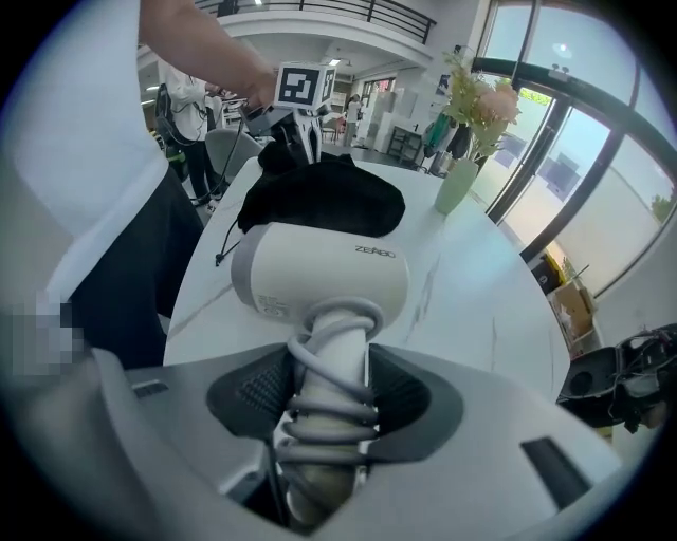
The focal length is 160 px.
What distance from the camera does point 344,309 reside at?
10.7cm

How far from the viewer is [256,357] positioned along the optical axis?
76mm

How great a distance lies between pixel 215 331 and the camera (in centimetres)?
11.8

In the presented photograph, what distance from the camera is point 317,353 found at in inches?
3.80

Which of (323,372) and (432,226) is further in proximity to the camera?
(432,226)

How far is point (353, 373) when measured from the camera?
0.091 m

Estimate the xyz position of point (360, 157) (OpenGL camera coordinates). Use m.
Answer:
(0.496, 2.215, -2.894)

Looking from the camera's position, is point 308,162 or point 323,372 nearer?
point 323,372

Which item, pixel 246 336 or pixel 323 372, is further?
pixel 246 336

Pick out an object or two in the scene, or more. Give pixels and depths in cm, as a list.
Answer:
- hair dryer (324, 271): 10.6 cm

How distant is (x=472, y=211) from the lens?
1.210 feet

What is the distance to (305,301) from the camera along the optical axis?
4.33 inches

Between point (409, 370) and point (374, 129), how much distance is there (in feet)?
15.615

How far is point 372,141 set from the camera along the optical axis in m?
3.427

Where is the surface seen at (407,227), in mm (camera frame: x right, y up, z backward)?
(121, 65, -253)

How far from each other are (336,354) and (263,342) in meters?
0.067

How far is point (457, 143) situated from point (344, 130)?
289.4cm

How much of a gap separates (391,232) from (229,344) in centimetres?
24.6
